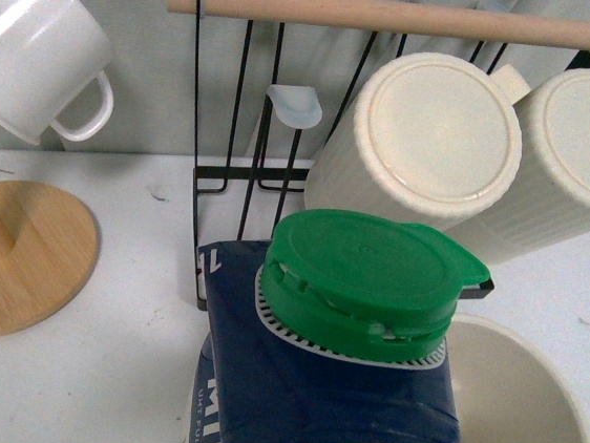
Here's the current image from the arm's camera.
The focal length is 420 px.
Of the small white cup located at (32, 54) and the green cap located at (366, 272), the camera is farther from the small white cup.
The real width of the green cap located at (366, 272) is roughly 0.035 meters.
